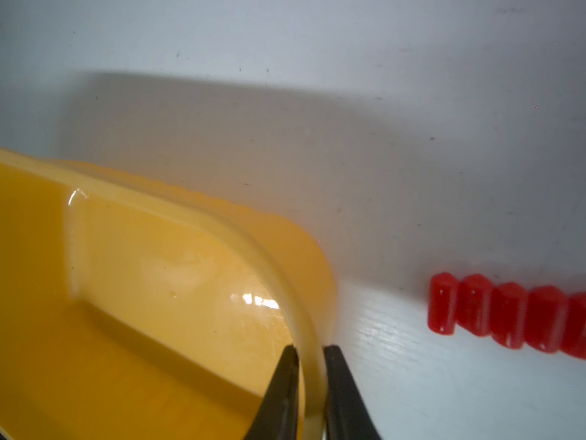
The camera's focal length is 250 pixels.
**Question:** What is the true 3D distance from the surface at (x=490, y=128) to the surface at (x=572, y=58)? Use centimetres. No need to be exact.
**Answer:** about 3cm

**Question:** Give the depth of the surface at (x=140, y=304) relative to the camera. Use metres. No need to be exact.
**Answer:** about 0.19m

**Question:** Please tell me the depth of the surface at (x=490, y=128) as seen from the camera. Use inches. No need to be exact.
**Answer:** about 4in

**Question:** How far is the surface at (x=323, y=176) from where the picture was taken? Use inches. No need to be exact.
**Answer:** about 5in

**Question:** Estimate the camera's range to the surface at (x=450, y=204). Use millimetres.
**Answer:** about 103mm

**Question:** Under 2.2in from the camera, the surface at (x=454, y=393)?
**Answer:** no

